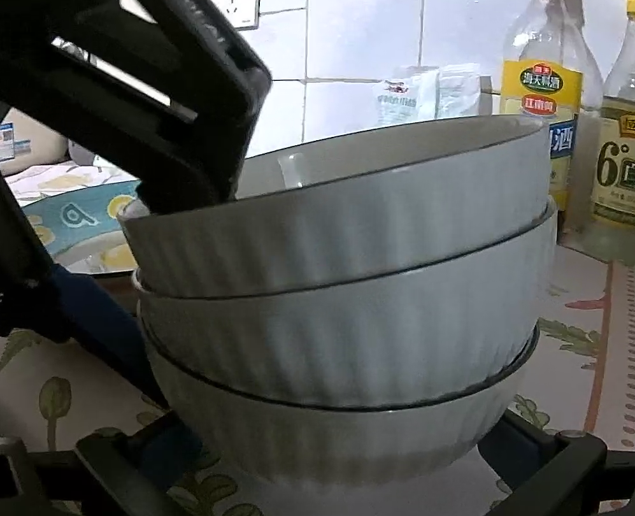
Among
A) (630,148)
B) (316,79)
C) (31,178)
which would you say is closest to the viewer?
(630,148)

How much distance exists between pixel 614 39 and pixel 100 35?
457mm

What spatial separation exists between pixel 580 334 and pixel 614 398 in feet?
0.208

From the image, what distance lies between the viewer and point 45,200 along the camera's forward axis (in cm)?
29.6

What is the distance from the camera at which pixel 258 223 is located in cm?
6.7

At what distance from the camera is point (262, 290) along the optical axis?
71mm

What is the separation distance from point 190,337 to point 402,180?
0.046 m

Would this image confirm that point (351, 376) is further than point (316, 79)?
No

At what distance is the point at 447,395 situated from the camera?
0.260 ft

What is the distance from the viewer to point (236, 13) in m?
0.588

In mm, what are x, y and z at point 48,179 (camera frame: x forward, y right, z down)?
(651, -422, -131)

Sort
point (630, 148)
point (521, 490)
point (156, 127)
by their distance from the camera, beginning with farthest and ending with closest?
point (630, 148), point (156, 127), point (521, 490)

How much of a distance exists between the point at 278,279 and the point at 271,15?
59.7cm

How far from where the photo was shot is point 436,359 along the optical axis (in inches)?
2.96

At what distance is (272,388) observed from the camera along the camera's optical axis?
0.256 feet

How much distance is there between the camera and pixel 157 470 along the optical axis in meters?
0.093

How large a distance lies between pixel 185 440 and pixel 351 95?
49.9cm

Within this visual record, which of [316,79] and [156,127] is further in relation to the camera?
[316,79]

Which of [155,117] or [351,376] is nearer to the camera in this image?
[351,376]

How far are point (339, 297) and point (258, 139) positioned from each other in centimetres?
59.8

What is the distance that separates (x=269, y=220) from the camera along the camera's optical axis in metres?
0.066

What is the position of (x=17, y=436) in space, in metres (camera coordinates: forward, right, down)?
(0.151, -0.121, 0.068)

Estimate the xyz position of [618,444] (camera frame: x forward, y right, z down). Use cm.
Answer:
(15.1, 12.1, 7.3)
